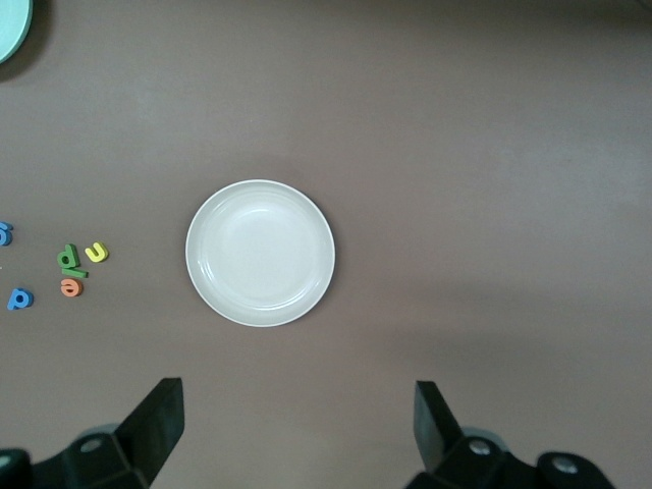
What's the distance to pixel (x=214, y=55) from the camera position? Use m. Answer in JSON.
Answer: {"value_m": 0.510}
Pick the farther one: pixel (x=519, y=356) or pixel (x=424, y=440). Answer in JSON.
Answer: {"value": "pixel (x=519, y=356)"}
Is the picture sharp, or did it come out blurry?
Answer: Fairly sharp
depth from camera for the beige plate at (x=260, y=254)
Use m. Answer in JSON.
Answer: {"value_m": 0.544}
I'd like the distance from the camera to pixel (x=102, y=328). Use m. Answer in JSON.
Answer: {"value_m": 0.567}
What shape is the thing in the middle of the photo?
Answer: Round
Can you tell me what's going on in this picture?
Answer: A white plate sits on a plain greyish-brown surface with a few colourful letters to its left, part of a teal object in the top left corner, and two black gripper fingers at the bottom.
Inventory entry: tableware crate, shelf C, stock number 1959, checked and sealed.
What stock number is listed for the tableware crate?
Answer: The tableware crate's stock number is 1959.
